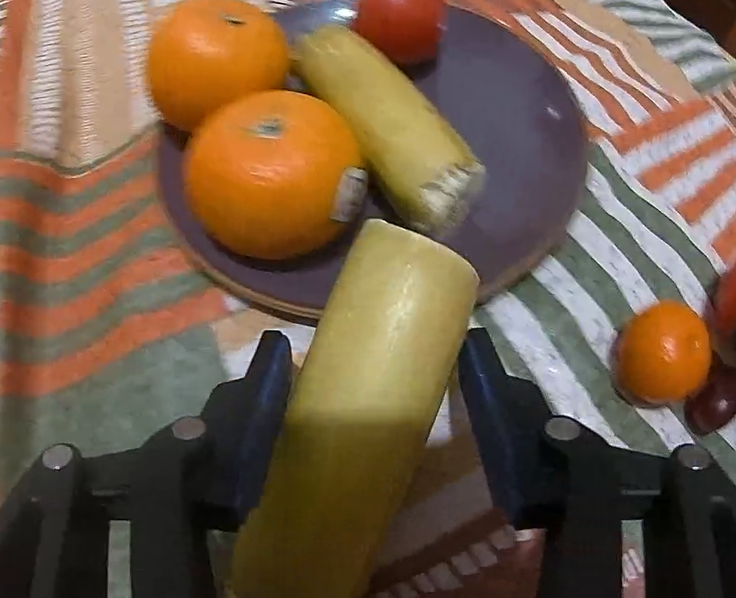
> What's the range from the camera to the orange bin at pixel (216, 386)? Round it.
Not in the image.
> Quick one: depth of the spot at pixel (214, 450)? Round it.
3 in.
